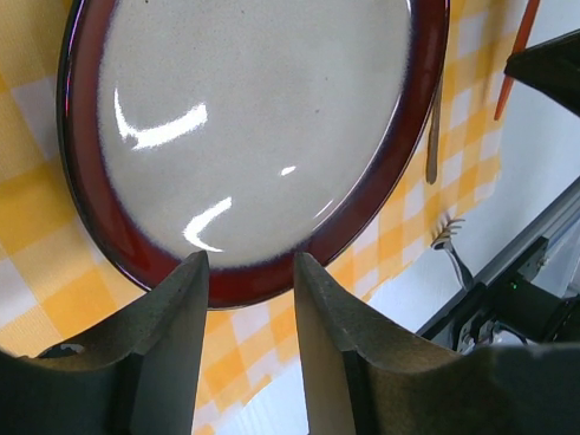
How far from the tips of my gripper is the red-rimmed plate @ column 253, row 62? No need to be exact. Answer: 3 inches
